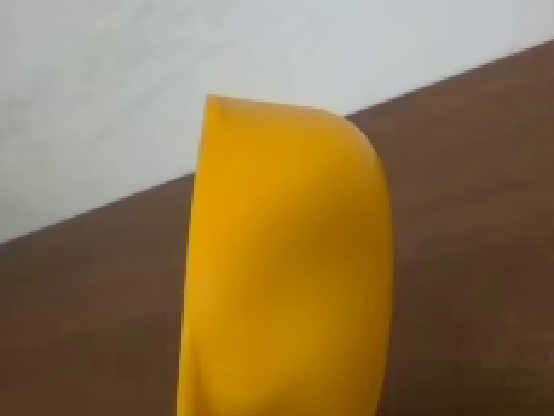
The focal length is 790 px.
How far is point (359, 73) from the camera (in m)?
0.541
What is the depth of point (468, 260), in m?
0.414
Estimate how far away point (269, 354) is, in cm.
10.4
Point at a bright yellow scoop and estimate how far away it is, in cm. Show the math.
Location: (289, 269)
Edge pixels: (188, 282), (390, 299)
Size in pixels = sqrt((390 - 188)^2 + (299 - 282)^2) = 203 px
Actual size: about 2.9 cm
Distance from the camera = focal length * actual size / size in pixels = 790 * 2.9 / 203 = 11.3 cm
